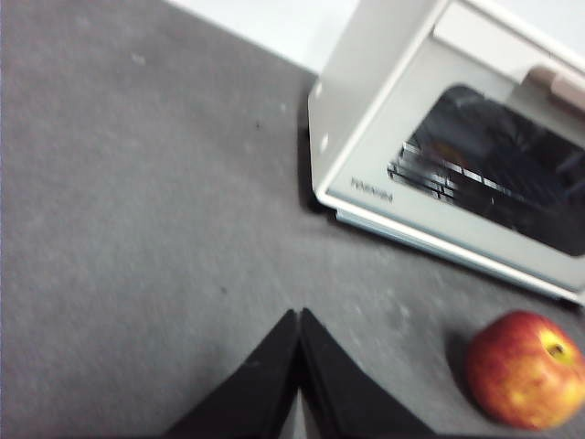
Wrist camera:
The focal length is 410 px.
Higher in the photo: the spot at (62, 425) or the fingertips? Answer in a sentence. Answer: The fingertips are higher in the photo.
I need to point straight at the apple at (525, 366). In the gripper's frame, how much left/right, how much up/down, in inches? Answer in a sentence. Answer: The sideways and vertical offset from the gripper's axis to the apple at (525, 366) is 5.6 inches to the right and 4.3 inches down.
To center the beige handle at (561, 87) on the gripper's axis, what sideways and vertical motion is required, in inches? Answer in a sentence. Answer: In the gripper's frame, pointing the fingers straight at the beige handle at (561, 87) calls for a shift of 6.5 inches to the right and 2.3 inches up.
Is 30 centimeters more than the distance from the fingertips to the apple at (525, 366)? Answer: Yes
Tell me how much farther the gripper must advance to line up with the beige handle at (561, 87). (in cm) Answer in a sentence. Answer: The forward offset of the beige handle at (561, 87) from the gripper's fingertips along the gripper's pointing direction is 17.2 centimeters.
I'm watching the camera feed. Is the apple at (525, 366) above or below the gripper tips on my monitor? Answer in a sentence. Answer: The apple at (525, 366) appears below the gripper tips in the frame.
